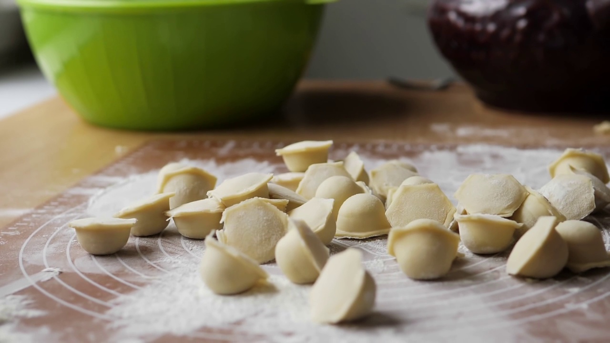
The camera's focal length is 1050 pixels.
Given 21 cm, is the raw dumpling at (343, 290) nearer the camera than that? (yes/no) no
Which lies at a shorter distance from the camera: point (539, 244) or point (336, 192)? That would be point (539, 244).
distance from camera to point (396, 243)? I'd say 51.9 cm.
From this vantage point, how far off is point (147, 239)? Estimated at 57.9 cm.
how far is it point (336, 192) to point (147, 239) It's about 10.8 cm.
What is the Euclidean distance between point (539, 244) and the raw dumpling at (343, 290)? About 10.3 cm apart.
